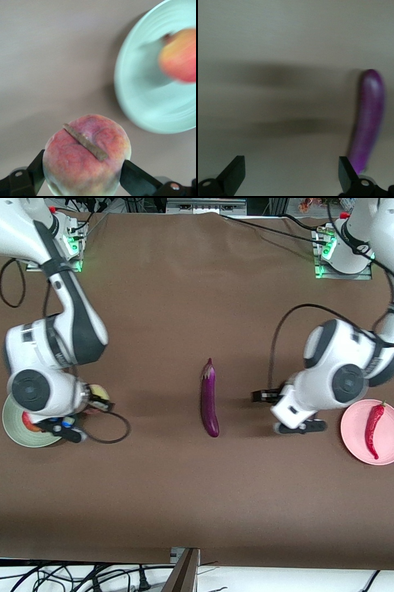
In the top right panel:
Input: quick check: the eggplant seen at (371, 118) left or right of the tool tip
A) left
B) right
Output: B
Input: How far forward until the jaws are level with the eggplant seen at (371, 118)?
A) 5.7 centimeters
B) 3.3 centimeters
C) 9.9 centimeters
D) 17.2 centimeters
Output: C
